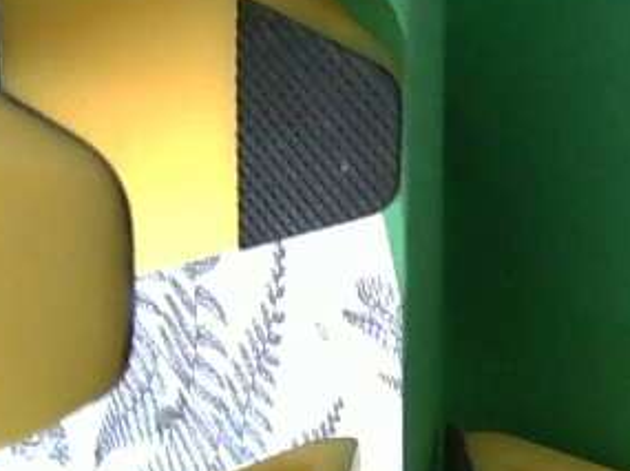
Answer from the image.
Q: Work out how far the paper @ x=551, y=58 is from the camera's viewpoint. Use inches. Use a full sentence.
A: In camera coordinates, the paper @ x=551, y=58 has a depth of 3.3 inches.
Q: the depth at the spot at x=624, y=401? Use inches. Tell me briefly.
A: The spot at x=624, y=401 sits 3.3 inches from the camera.
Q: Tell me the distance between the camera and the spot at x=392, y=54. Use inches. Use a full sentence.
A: Measured from the camera, the spot at x=392, y=54 is 3.8 inches away.
